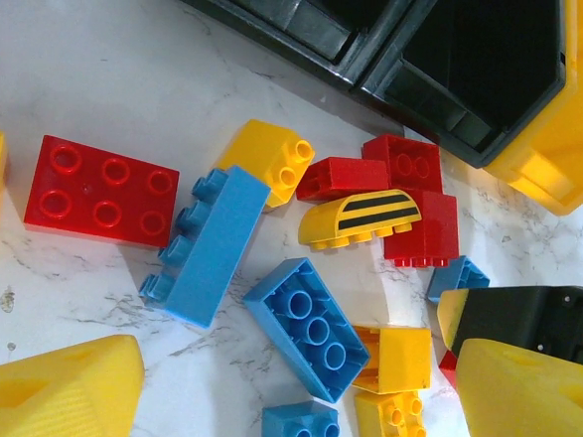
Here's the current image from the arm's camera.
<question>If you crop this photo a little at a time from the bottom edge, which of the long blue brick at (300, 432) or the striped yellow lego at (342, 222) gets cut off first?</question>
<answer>The long blue brick</answer>
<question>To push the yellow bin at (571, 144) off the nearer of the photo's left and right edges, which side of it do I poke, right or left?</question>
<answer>Left</answer>
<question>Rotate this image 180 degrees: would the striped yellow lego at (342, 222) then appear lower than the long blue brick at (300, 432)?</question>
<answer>Yes</answer>
